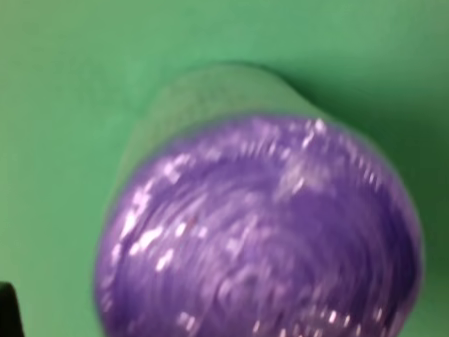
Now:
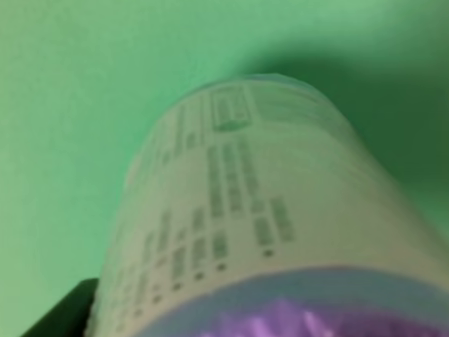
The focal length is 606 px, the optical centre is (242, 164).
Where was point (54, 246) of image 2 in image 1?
[56, 245]
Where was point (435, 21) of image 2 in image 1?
[436, 28]
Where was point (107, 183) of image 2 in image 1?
[114, 179]
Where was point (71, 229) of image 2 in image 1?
[75, 227]
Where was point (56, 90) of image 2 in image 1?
[71, 81]
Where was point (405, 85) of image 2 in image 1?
[409, 89]
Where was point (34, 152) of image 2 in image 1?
[44, 143]
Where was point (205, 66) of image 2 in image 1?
[217, 63]
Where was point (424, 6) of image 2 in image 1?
[425, 13]
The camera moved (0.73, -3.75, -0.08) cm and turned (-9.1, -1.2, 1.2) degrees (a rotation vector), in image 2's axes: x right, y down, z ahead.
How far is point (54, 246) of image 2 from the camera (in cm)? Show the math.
In image 1: (56, 245)
Lens distortion: small
Without the rotation = (56, 245) rotated by (9.1, 1.2, -1.2) degrees = (72, 152)
Parallax in y = 152 − 246 = -94 px
Pixels from centre = 152 − 164 = -12 px
Depth = (focal length × move down − pixels from centre × move ahead) / parallax = (606 × (-3.75) − (-12) × (-0.08)) / (-94) = (-2272.5 − 0.96) / (-94) = -2273.46 / (-94) = 24.2 cm
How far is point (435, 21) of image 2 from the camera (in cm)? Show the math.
In image 1: (436, 28)
Lens distortion: small
Without the rotation = (436, 28) rotated by (9.1, 1.2, -1.2) degrees = (456, -84)
Parallax in y = -84 − 21 = -105 px
Pixels from centre = -84 − 164 = -248 px
Depth = (focal length × move down − pixels from centre × move ahead) / parallax = (606 × (-3.75) − (-248) × (-0.08)) / (-105) = (-2272.5 − 19.84) / (-105) = -2292.34 / (-105) = 21.8 cm
